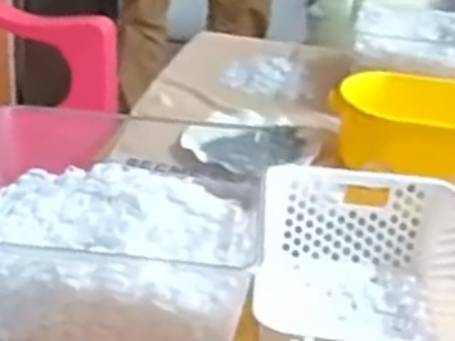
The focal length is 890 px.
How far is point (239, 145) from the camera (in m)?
1.23
